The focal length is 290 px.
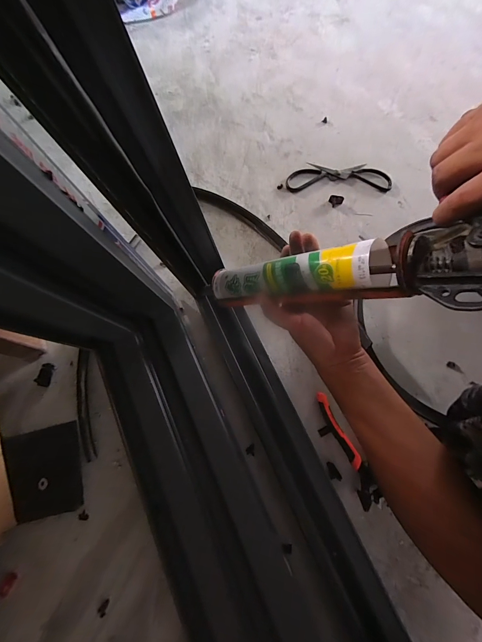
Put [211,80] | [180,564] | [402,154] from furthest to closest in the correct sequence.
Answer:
[211,80] → [402,154] → [180,564]

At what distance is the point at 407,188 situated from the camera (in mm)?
595

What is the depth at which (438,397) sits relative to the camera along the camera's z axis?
0.480 meters

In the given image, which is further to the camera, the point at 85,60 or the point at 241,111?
the point at 241,111

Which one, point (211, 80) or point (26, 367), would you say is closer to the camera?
point (26, 367)

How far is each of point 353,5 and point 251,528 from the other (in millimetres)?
1263

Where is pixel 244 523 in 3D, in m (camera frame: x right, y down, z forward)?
(0.004, 0.263, 0.371)

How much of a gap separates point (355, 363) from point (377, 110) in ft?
2.231

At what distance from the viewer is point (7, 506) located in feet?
1.060

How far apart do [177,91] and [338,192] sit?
462 millimetres

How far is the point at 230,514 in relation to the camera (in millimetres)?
370

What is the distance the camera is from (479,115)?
0.687ft

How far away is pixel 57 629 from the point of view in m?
0.384

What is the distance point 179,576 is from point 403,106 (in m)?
0.992

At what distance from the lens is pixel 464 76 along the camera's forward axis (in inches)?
28.80

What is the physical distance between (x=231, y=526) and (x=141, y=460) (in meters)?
0.143

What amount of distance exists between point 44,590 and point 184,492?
250 millimetres

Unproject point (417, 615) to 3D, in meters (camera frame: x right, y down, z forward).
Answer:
(0.238, 0.397, 0.385)

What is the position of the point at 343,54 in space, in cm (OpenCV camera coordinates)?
(26.4, -68.9, 74.0)

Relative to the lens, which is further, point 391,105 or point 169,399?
point 391,105

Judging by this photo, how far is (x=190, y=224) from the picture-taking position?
32.3cm

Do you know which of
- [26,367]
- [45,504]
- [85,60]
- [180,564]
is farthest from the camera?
[26,367]

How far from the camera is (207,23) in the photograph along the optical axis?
76.0 cm
